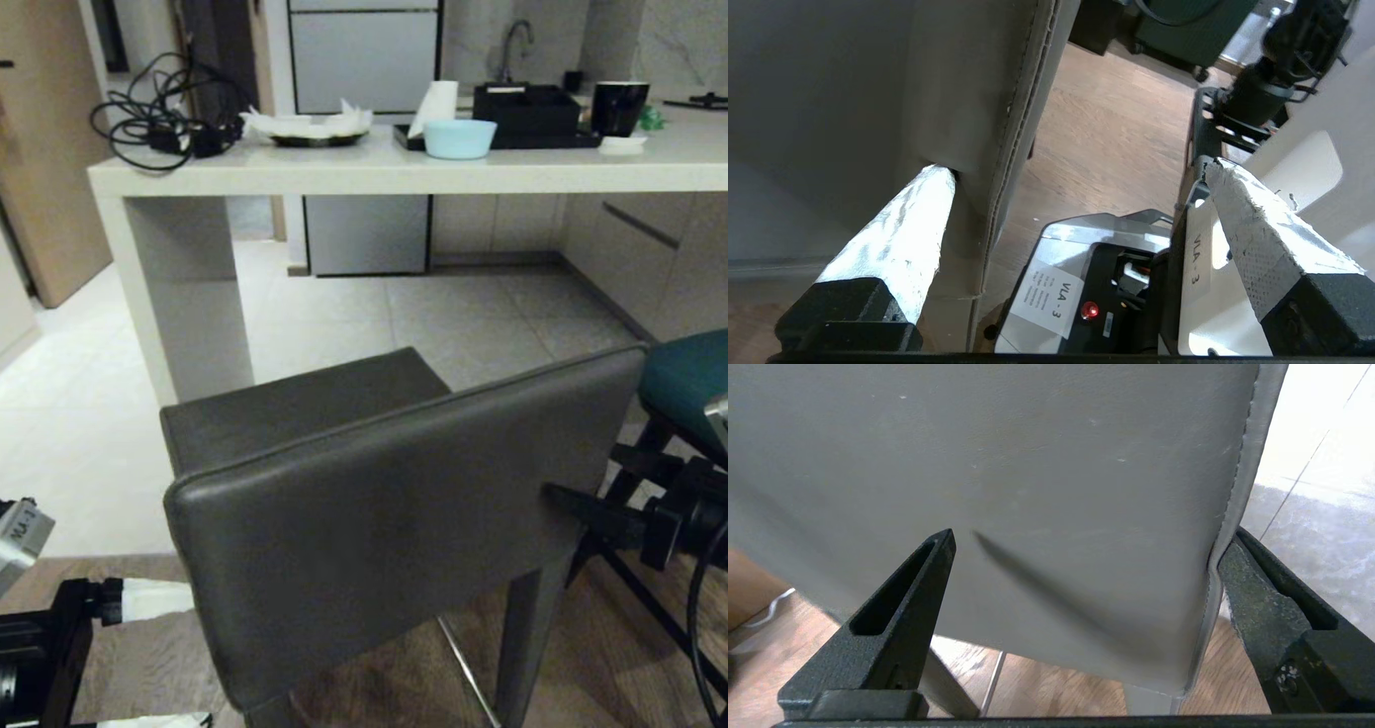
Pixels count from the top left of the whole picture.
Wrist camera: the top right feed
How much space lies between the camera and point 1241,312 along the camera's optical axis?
268 mm

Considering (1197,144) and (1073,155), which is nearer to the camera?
(1197,144)

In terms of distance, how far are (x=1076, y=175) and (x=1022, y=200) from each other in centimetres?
20.0

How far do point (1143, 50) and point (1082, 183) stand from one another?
29.56 inches

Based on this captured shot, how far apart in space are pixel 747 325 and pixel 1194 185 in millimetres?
834

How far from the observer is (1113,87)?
1.302 m

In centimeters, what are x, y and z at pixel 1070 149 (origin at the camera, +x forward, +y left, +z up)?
(108.1, -5.5, 11.8)

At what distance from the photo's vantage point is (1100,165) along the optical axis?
1082 mm

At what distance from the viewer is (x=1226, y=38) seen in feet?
4.116

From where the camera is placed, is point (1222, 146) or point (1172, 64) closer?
point (1222, 146)

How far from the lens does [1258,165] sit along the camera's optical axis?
32.2 centimetres

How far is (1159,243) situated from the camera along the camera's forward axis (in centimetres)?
62.1

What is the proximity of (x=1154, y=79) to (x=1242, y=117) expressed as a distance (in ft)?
3.088

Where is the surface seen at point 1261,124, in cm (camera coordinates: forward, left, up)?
(53.9, -34.6, 10.1)

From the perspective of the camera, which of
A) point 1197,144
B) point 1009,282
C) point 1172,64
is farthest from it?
point 1172,64

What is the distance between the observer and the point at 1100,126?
117.1cm

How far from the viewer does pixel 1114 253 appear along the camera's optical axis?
1.982 feet

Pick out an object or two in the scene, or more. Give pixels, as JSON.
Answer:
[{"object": "backrest", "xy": [829, 102]}]
